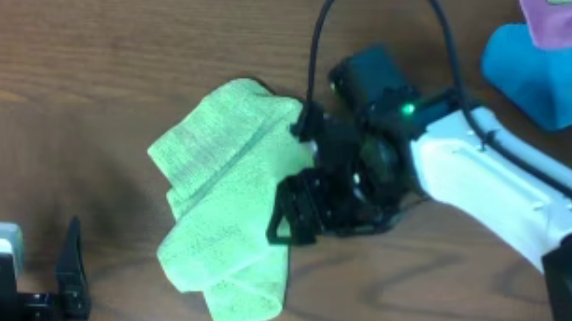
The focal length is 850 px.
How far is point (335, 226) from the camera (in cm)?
77.6
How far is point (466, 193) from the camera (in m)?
0.598
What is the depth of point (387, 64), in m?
0.723
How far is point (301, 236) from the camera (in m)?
0.786
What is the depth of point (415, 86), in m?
0.719
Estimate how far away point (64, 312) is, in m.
0.740
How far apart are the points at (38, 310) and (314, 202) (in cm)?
25.8
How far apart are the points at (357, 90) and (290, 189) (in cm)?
12.0
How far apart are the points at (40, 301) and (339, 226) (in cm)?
27.0
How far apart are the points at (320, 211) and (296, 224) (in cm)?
2.8
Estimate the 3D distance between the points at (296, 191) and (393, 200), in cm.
9.2
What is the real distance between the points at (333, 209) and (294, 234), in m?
0.043
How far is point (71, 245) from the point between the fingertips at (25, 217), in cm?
6.7
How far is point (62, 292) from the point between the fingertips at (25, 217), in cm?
9.3
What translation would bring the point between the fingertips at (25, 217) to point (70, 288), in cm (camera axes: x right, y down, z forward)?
5.2, 5.5, -5.3
